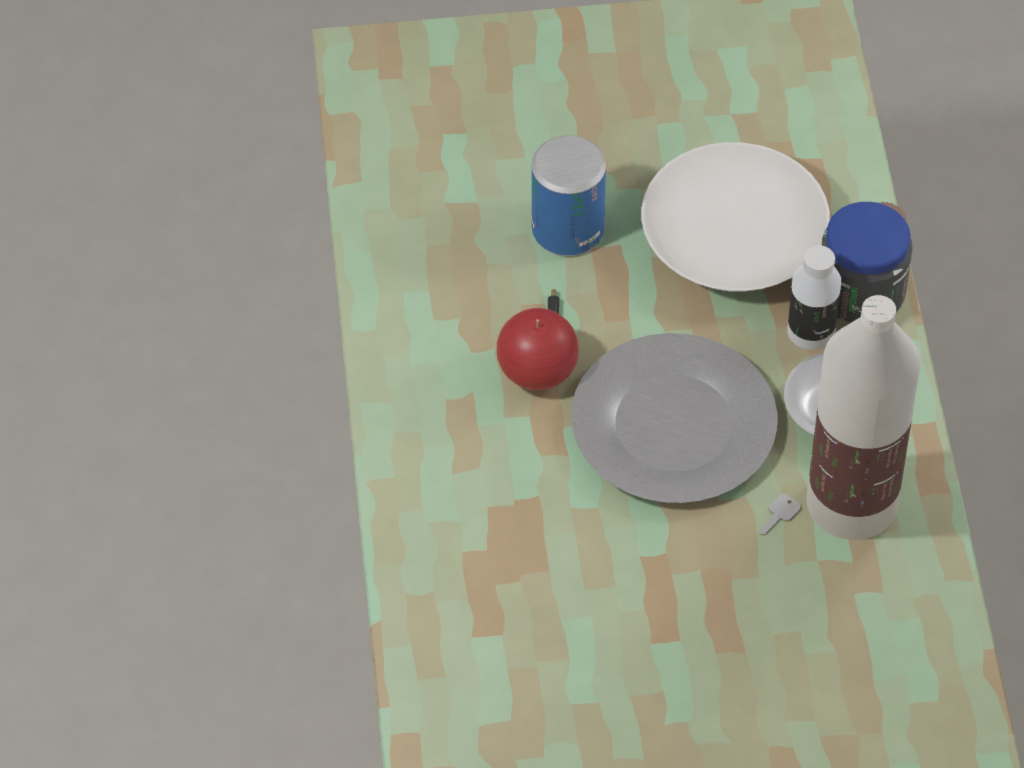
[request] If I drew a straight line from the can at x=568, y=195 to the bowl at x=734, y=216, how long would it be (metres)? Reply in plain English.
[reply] The distance is about 0.20 metres.
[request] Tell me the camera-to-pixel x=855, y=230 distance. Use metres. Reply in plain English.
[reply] 3.30 metres, roughly.
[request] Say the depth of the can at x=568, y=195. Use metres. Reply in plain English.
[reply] 3.32 metres from the camera.
